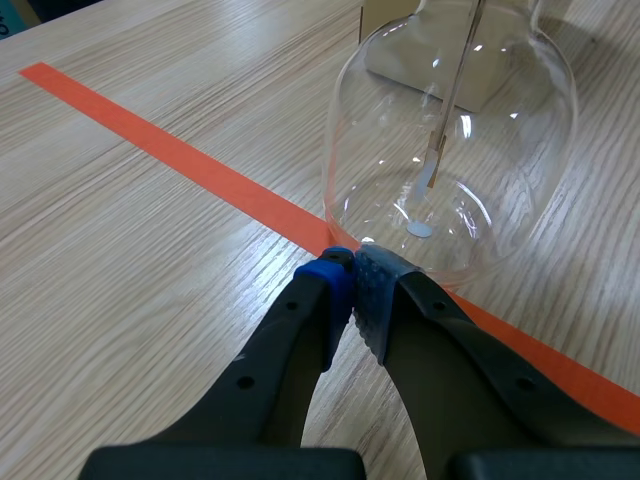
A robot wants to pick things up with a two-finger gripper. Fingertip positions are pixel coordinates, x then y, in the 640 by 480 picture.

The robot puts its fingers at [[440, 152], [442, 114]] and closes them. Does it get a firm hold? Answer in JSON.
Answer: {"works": false, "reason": "finger_hits_object"}

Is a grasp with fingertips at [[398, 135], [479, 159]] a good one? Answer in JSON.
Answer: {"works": true}

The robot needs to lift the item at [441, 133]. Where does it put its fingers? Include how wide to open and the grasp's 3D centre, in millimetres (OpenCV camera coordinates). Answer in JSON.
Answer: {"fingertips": [[409, 142], [461, 153]], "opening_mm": 30, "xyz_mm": [64, -58, 226]}

